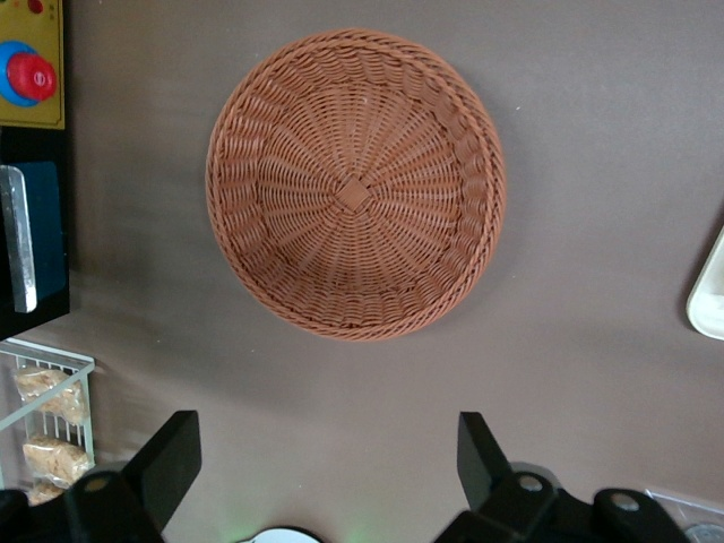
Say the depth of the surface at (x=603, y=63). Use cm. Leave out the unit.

39.1

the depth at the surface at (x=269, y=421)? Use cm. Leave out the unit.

59.1

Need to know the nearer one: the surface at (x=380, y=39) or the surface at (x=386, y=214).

surface at (x=380, y=39)

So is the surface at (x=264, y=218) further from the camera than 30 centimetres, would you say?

yes

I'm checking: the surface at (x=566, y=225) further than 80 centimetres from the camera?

no

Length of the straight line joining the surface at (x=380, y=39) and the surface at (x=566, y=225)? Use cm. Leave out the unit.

25.1

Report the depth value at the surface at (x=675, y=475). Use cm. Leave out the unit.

49.9

